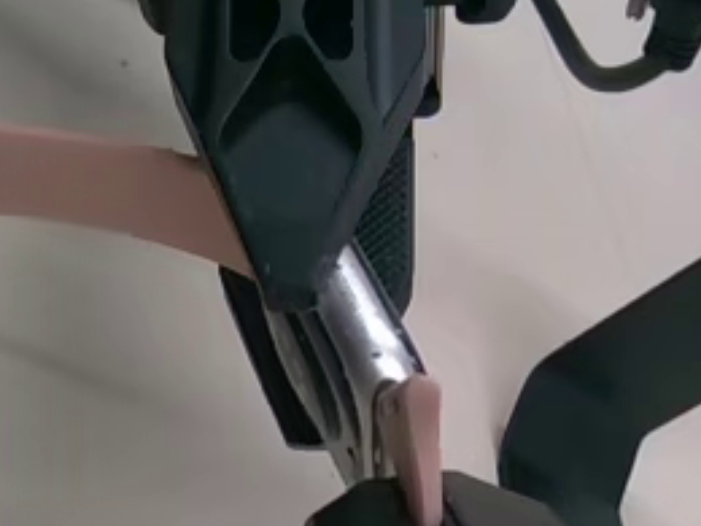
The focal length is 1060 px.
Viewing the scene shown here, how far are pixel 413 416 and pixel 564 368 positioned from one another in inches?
8.91

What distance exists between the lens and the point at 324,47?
11.6 cm

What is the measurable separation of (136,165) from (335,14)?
0.090ft

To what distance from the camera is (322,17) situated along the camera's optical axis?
0.118 meters

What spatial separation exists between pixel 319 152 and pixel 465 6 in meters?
0.059

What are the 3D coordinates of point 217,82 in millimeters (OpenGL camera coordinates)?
(-14, 18, -112)

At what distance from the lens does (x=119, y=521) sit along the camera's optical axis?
0.627ft

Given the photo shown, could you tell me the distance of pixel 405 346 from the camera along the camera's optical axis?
0.101 meters

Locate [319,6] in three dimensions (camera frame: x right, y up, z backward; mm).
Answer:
(-4, 27, -118)

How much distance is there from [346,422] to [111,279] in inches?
5.48

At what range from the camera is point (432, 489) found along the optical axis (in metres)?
0.083

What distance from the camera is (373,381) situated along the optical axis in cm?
9.7

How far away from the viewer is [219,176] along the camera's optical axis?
108 millimetres

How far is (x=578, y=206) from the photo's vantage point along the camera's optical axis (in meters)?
0.447

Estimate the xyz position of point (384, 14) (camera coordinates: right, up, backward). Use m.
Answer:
(0.003, 0.026, -0.117)

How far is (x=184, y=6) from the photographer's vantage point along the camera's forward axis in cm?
11.9

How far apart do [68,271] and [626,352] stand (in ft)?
0.522
